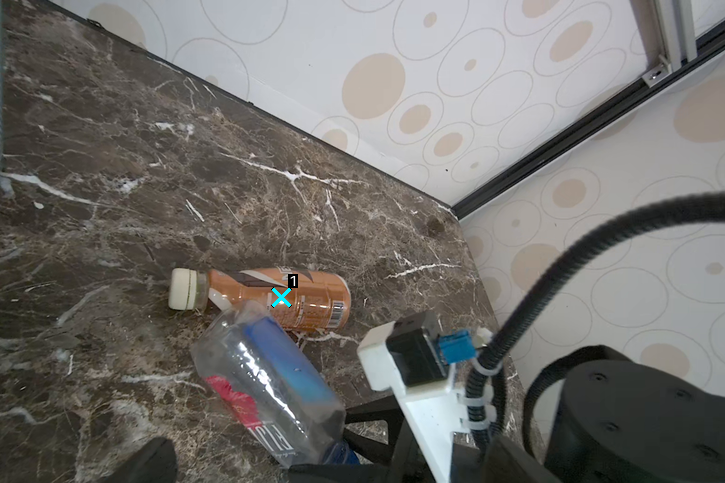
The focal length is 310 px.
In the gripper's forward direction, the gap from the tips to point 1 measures 18.0 cm.
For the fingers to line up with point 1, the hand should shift 3.8 cm to the left.
